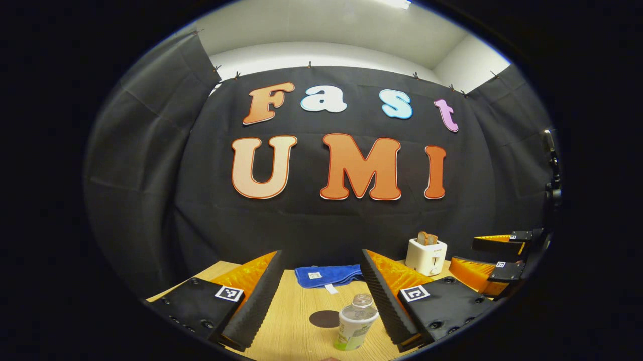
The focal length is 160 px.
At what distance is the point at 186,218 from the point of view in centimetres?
55.6

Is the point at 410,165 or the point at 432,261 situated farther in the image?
the point at 410,165

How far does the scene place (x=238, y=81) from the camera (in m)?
0.692

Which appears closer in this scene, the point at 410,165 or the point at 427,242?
the point at 427,242

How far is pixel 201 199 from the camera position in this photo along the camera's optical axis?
57.2cm

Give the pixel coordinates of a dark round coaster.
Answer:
(324, 319)

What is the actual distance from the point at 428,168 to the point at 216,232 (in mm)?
1041

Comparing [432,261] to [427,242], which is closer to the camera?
[432,261]

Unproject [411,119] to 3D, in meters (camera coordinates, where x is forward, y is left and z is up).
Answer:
(0.663, -0.455, 0.375)

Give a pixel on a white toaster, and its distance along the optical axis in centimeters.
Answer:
(426,254), 43.2 centimeters

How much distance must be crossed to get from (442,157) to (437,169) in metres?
0.086

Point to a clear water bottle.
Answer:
(355, 323)

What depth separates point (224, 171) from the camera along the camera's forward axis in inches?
23.50

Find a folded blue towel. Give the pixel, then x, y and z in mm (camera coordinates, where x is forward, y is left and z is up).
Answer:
(329, 275), at (526, -30, -397)

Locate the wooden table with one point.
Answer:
[291, 331]

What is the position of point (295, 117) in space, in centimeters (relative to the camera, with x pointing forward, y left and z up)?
(64.6, 11.6, 33.5)

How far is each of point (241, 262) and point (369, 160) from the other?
75.2 centimetres

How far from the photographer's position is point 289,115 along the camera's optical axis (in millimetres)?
648

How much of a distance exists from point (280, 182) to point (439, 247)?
26.39 inches

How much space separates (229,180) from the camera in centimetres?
59.0

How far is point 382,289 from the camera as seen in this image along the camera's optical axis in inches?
2.92

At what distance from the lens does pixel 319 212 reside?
0.605 meters
